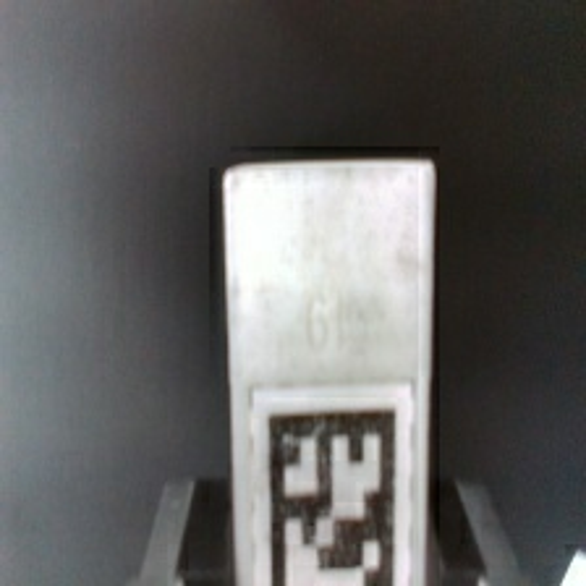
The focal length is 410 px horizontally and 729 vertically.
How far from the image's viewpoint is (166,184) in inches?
3.81

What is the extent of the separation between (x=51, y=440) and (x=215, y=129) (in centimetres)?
6.1

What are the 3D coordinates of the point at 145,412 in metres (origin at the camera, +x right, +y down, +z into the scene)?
(-0.039, 0.018, 0.107)

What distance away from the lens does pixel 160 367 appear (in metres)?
0.105

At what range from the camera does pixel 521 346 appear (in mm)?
120

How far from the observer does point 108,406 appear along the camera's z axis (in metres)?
0.105

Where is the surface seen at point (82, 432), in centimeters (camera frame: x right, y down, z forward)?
(-5.4, 2.1, 10.5)

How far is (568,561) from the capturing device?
0.456 ft

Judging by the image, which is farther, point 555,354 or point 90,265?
point 555,354

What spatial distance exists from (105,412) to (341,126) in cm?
7.1

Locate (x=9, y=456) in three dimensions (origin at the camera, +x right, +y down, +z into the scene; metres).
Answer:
(-0.072, 0.024, 0.104)

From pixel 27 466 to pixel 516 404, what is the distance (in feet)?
0.443

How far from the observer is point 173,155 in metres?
0.096

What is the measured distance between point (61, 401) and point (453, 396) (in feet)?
0.345

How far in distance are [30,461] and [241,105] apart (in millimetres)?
74

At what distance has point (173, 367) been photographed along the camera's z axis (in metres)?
0.106

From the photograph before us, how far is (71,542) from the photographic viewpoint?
0.110 meters

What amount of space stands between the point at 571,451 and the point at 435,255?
6.3cm

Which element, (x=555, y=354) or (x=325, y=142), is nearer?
(x=325, y=142)

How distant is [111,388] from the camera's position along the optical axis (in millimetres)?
104
